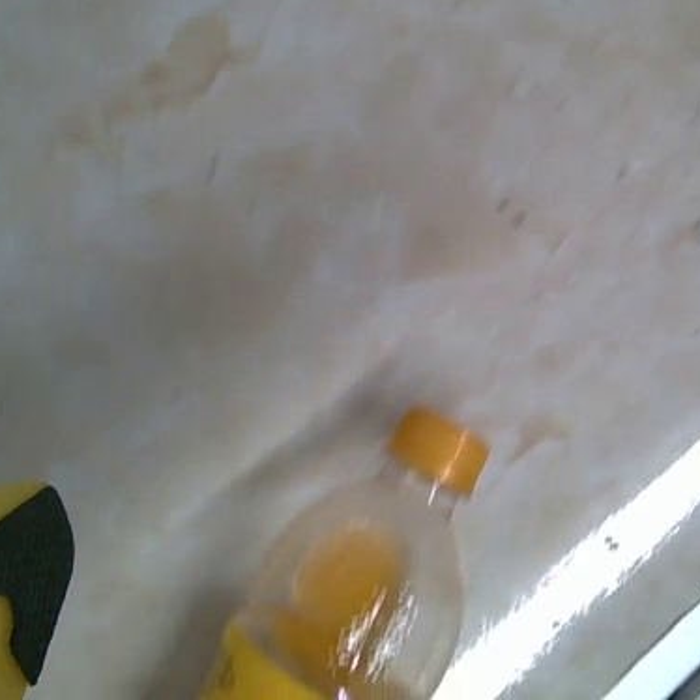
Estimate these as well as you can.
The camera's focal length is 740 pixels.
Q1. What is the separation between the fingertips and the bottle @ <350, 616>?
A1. 142 mm

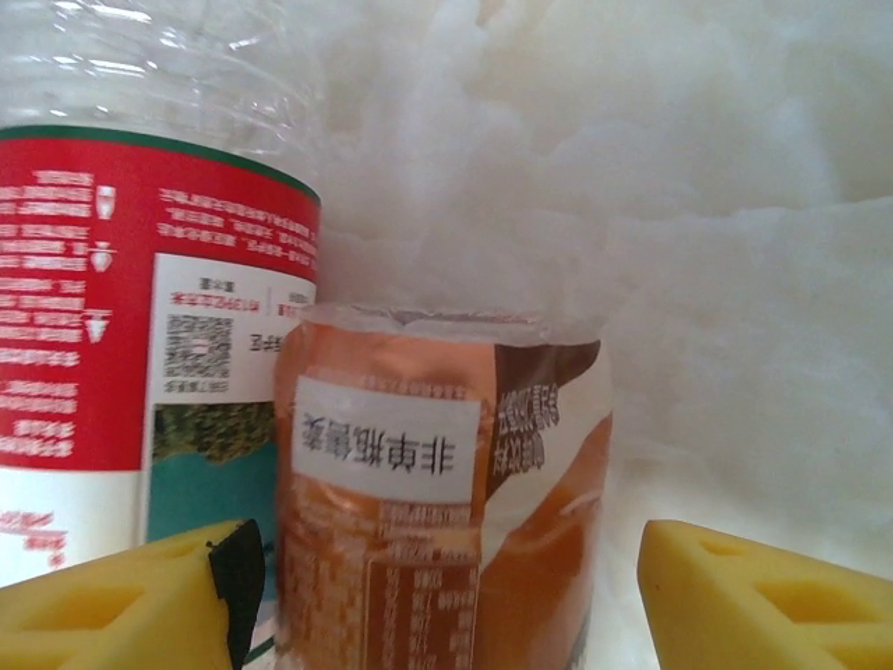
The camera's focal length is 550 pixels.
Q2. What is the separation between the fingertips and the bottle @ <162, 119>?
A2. 88 mm

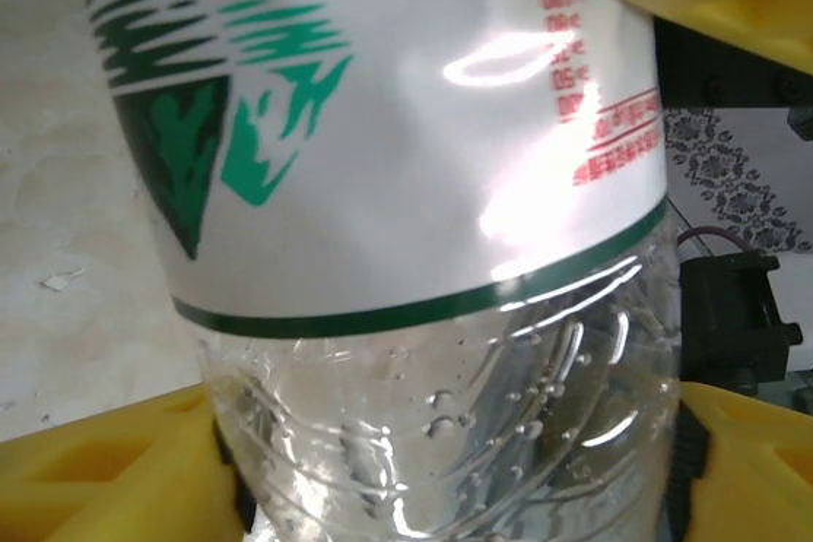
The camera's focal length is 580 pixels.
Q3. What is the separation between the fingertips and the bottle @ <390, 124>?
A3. 59 mm

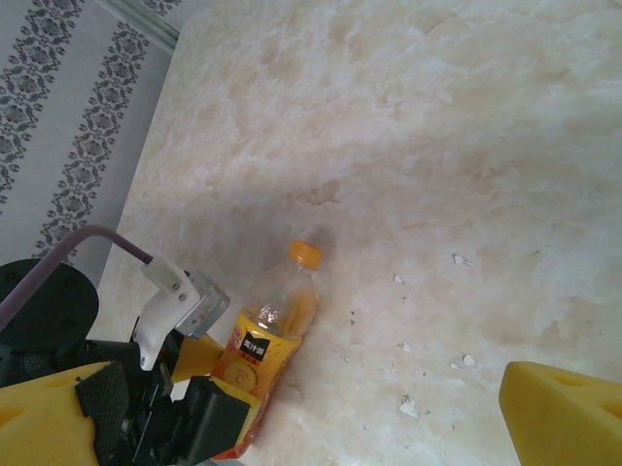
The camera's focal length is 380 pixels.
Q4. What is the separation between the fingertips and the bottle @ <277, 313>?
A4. 237 mm

